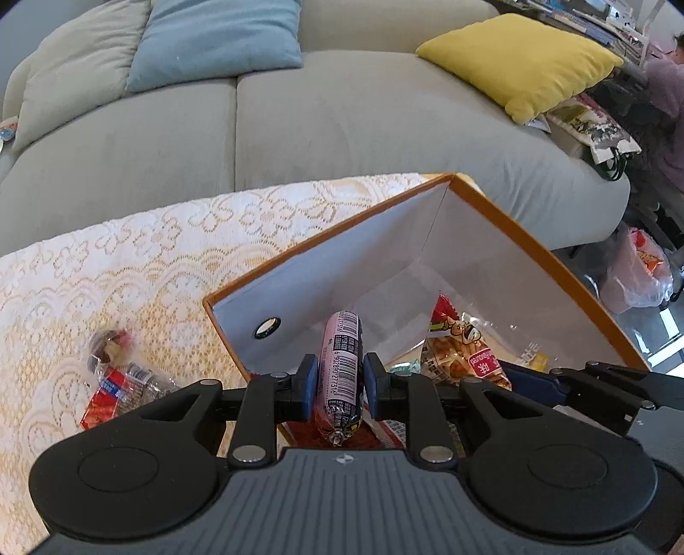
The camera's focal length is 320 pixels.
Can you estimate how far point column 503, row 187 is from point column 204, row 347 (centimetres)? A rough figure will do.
55 centimetres
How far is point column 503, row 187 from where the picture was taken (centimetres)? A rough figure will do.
52 centimetres
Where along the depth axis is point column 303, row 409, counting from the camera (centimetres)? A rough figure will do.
9 centimetres
